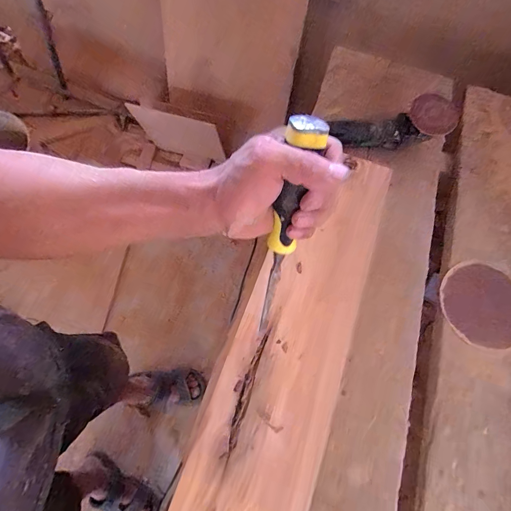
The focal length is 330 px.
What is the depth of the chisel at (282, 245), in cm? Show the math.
Edge pixels: (311, 116), (260, 334)
True span ≈ 21.6 cm
Apparent span = sqrt((311 - 260)^2 + (334 - 116)^2) = 224 px
Distance from the camera = focal length * true span / apparent span = 330 * 21.6 / 224 = 31.8 cm
